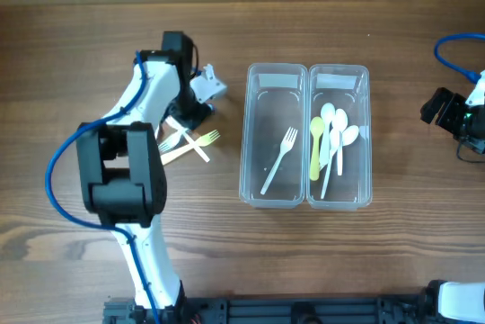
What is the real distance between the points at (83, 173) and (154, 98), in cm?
14.9
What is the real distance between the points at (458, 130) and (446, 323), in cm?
34.7
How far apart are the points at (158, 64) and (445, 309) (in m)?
0.603
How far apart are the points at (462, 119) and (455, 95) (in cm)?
4.9
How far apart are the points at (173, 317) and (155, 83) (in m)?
0.379
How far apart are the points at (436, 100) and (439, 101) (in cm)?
0.6
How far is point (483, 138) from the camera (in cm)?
66.7
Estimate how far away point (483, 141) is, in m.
0.747
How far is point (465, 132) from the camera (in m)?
0.708
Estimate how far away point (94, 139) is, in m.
0.511
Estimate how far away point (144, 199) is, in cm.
53.3
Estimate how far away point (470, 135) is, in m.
0.701
